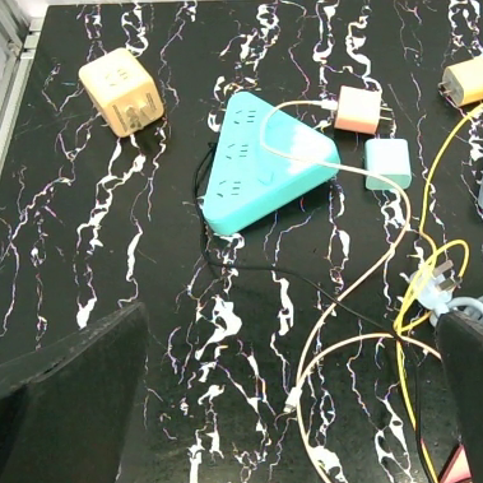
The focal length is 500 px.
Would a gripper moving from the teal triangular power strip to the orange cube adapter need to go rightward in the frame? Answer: no
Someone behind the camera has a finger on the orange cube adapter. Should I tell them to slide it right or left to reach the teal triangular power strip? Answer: right
